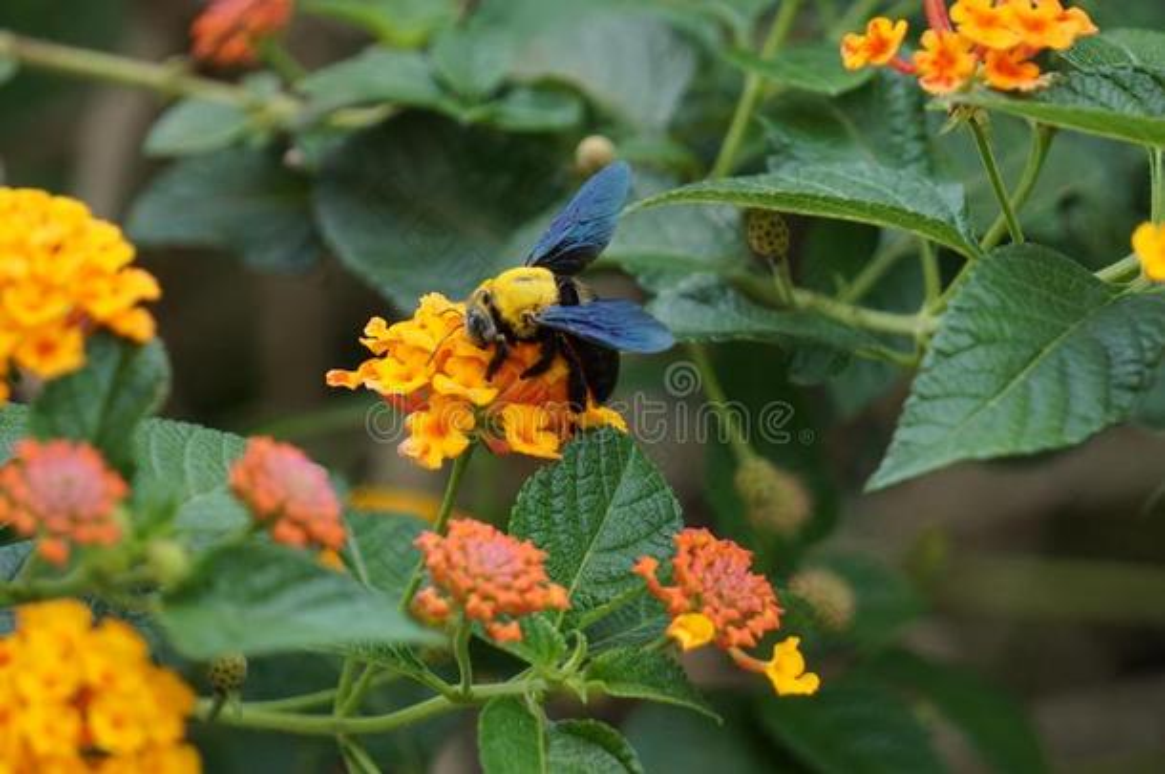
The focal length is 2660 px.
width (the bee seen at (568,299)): 3 centimeters.
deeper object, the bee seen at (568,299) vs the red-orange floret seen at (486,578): The bee.
